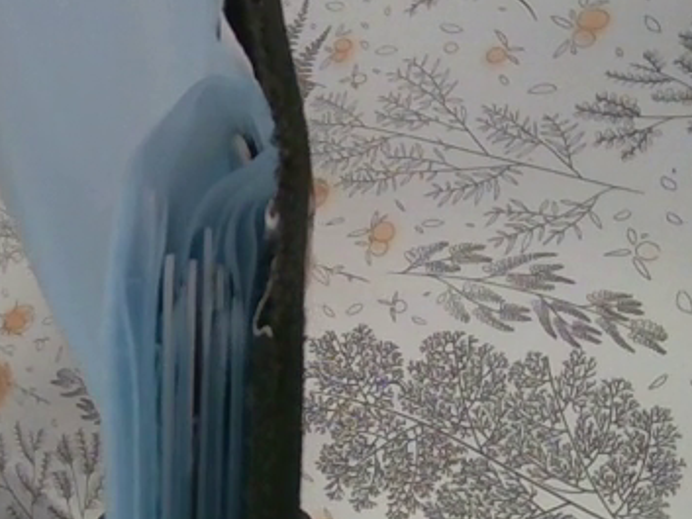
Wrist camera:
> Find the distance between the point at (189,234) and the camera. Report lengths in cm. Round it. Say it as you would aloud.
Seven centimetres.
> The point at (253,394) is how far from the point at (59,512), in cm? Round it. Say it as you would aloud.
Thirty-six centimetres.
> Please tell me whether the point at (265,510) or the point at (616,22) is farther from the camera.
The point at (616,22).
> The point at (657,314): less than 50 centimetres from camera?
Yes.
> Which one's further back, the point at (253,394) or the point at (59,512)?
The point at (59,512).
